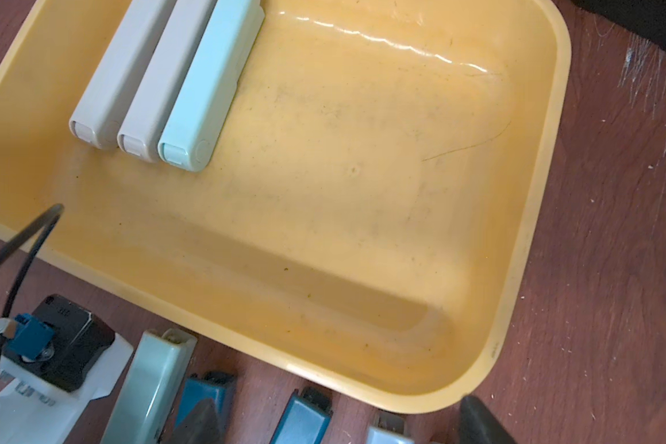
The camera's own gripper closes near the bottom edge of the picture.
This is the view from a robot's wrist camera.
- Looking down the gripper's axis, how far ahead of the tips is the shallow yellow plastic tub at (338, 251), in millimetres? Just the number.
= 172
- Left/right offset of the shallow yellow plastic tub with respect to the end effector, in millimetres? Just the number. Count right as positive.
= -6
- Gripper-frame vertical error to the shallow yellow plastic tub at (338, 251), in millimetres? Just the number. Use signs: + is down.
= 66
